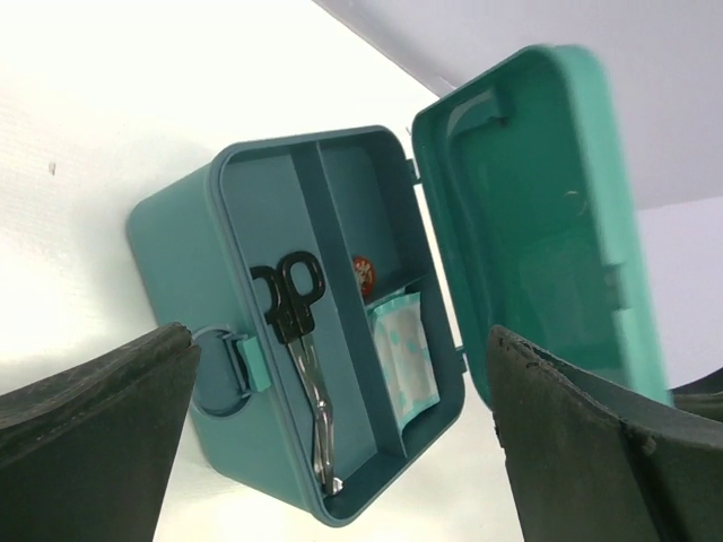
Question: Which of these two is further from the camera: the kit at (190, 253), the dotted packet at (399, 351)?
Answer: the dotted packet

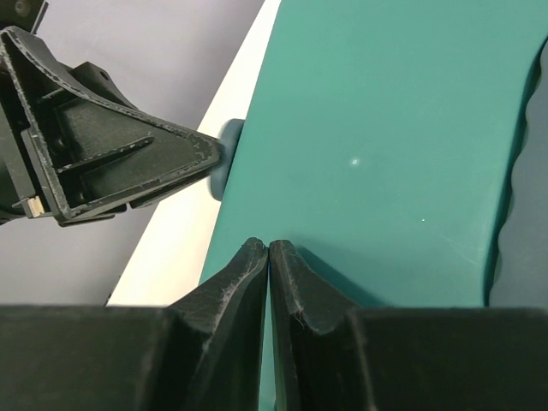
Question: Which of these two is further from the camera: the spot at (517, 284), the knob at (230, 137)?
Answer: the knob at (230, 137)

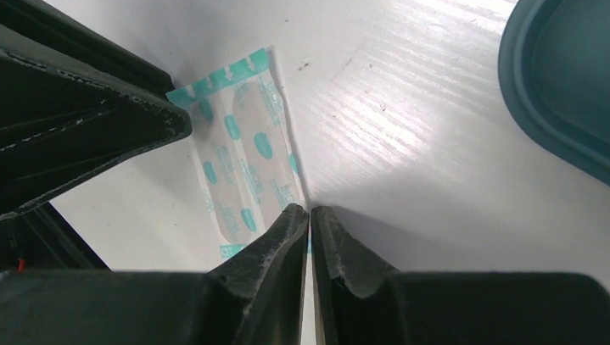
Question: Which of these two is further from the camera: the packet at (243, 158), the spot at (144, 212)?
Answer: the spot at (144, 212)

